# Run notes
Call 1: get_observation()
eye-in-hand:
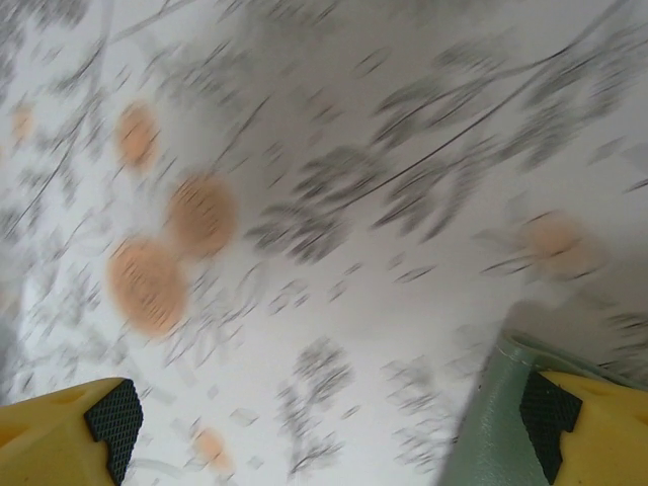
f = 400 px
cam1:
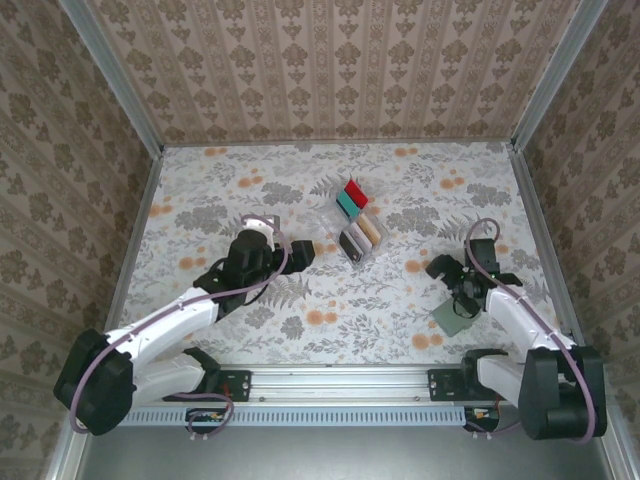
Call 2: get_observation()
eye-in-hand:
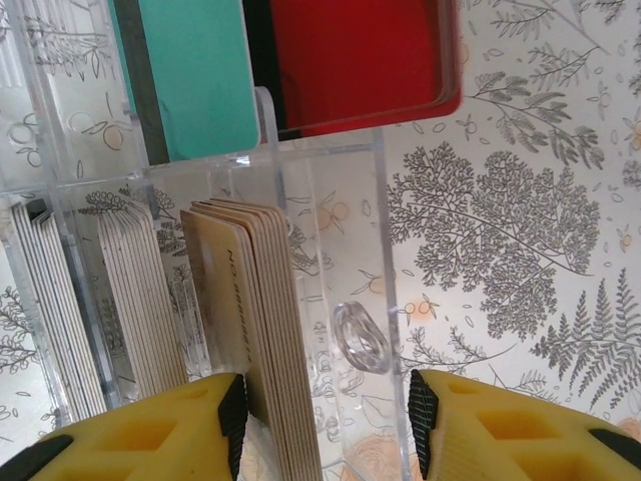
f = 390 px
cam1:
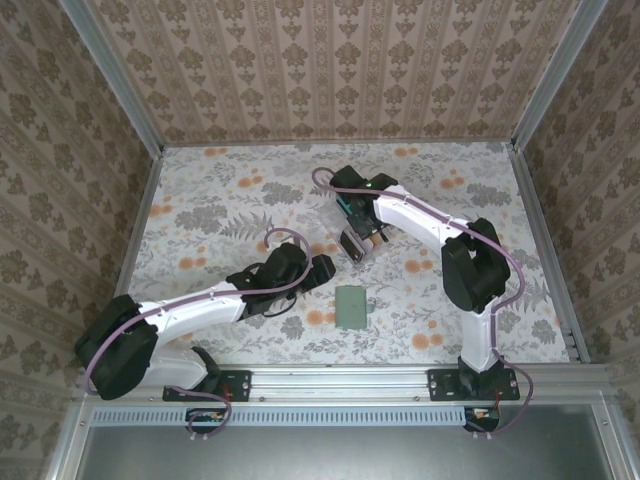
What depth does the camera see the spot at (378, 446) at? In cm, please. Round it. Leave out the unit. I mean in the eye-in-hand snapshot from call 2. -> 22
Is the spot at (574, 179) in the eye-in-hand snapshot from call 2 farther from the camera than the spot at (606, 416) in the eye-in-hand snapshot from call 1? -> Yep
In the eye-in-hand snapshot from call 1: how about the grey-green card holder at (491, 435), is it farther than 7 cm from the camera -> Yep
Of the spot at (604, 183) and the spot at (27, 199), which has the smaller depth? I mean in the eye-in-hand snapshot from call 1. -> spot at (604, 183)
